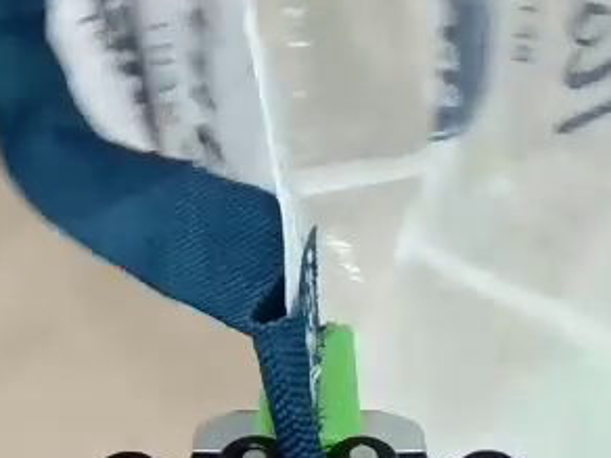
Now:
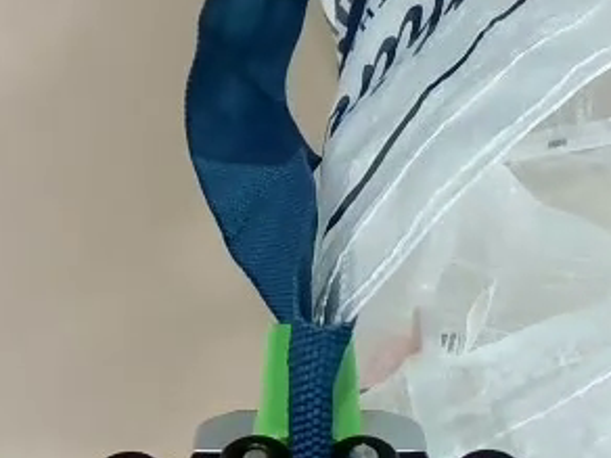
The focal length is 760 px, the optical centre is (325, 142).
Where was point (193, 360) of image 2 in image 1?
out of view
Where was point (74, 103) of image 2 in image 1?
out of view
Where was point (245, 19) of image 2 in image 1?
moved
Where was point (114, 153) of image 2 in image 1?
out of view
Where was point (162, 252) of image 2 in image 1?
out of view
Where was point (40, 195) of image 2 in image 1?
out of view
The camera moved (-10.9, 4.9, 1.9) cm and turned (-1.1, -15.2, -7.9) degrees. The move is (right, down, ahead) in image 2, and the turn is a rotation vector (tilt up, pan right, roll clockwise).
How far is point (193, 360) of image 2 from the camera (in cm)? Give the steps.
In image 1: out of view, so can't triangulate
Depth by eye ≈ 39.5 cm
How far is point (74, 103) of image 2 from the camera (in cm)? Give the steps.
In image 1: out of view, so can't triangulate
Depth by eye ≈ 35.4 cm
